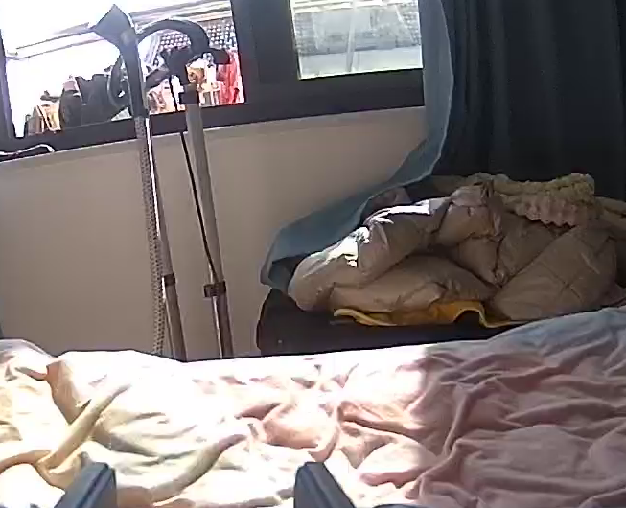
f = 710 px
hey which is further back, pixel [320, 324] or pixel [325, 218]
pixel [325, 218]
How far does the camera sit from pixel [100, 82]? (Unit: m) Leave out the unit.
1.99
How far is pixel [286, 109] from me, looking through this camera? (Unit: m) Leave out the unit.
1.87
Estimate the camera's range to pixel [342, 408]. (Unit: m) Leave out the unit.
0.57
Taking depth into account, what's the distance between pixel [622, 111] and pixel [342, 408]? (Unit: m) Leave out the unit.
1.44
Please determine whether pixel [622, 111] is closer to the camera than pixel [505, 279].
nope
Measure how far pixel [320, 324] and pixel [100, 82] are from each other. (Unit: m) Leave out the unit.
1.10
